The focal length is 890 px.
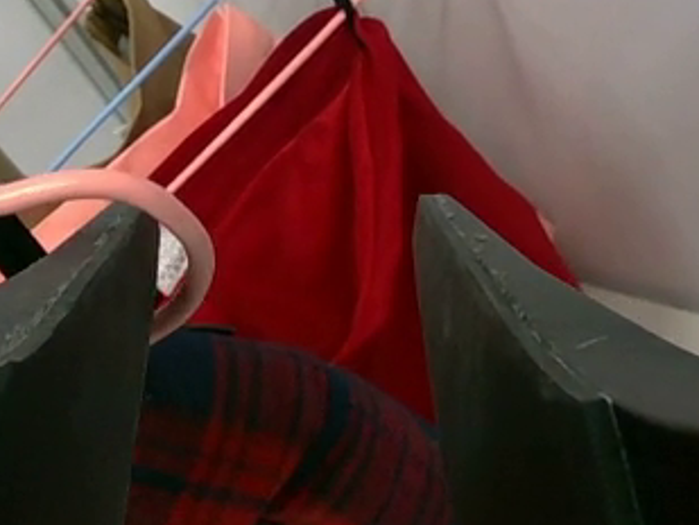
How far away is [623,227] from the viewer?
0.608 m

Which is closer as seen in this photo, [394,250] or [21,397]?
[21,397]

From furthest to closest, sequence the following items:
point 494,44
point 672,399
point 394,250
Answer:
point 494,44, point 394,250, point 672,399

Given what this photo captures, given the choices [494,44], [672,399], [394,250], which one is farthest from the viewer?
[494,44]

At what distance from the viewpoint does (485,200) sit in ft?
1.521

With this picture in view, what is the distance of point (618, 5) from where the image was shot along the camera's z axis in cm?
45.3

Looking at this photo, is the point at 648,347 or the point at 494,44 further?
the point at 494,44

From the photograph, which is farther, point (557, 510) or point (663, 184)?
point (663, 184)

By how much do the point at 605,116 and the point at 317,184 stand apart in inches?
7.61

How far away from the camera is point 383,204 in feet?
1.359

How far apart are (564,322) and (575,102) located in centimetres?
45.9

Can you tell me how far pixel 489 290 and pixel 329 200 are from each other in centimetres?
34.7

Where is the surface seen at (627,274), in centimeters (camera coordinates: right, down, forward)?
(19.8, 0.7, 65.1)

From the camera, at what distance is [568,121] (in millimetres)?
549

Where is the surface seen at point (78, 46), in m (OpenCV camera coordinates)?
(-0.274, -0.216, 0.827)

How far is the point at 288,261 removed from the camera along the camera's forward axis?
0.452 m

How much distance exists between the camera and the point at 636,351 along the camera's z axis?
0.295 feet

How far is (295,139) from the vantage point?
44.2 cm

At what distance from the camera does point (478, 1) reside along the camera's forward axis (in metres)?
0.503

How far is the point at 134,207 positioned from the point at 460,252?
4.9cm

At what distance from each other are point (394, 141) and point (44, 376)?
0.344 metres

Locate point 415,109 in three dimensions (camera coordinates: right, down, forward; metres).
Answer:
(0.030, -0.078, 0.432)

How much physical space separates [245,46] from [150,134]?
7.2cm
